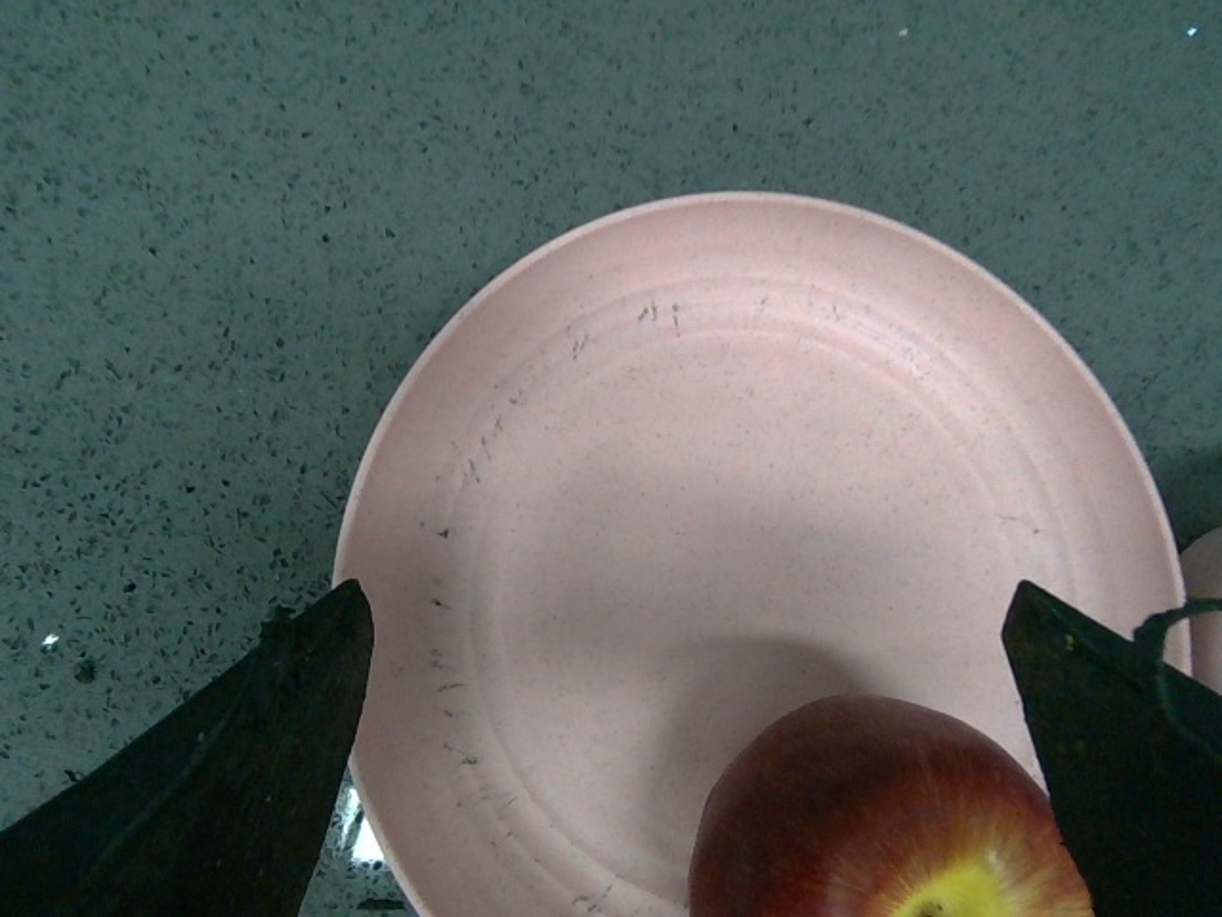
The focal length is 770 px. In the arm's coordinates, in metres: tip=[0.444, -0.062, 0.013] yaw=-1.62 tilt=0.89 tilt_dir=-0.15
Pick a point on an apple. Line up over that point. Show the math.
Apple: pixel (867, 807)
Going straight down, the gripper lands at: (589, 680)
Error right in the image ≈ 0.044 m
Error up in the image ≈ -0.027 m
Image right, in the arm's axes = (cos(yaw), sin(yaw)) = (cos(-1.62), sin(-1.62)) = (-0.049, -0.999)
Image up, in the arm's axes = (-sin(yaw), cos(yaw)) = (0.999, -0.049)
Move = error right × image right + error up × image up = 0.044 × (-0.049, -0.999) + (-0.027) × (0.999, -0.049) = (-0.029, -0.043) m
New position = tip + move = (0.444, -0.062) + (-0.029, -0.043) = (0.415, -0.105) m
Distance to move = √((-0.029)² + (-0.043)²) = 0.052 m
Lined up before moving (within 0.02 m)? 0.052 ≥ 0.02, so no
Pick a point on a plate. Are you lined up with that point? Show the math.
Plate: pixel (739, 459)
Going straight down, the gripper lands at: (589, 680)
Error right in the image ≈ 0.041 m
Error up in the image ≈ 0.063 m
Image right, in the arm's axes = (cos(yaw), sin(yaw)) = (cos(-1.62), sin(-1.62)) = (-0.049, -0.999)
Image up, in the arm's axes = (-sin(yaw), cos(yaw)) = (0.999, -0.049)
Move = error right × image right + error up × image up = 0.041 × (-0.049, -0.999) + 0.063 × (0.999, -0.049) = (0.061, -0.044) m
New position = tip + move = (0.444, -0.062) + (0.061, -0.044) = (0.505, -0.106) m
Distance to move = √(0.061² + (-0.044)²) = 0.075 m
Lined up (within 0.02 m)? 0.075 ≥ 0.02, so no
